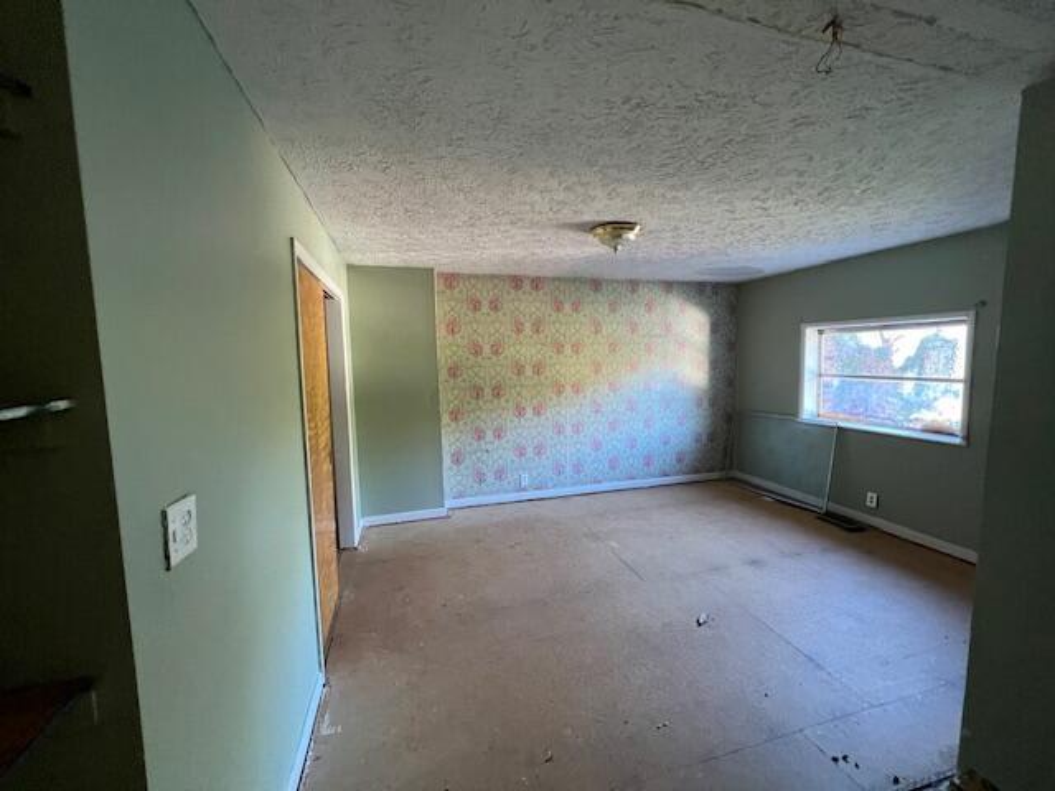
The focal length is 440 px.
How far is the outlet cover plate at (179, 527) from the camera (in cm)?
85.6
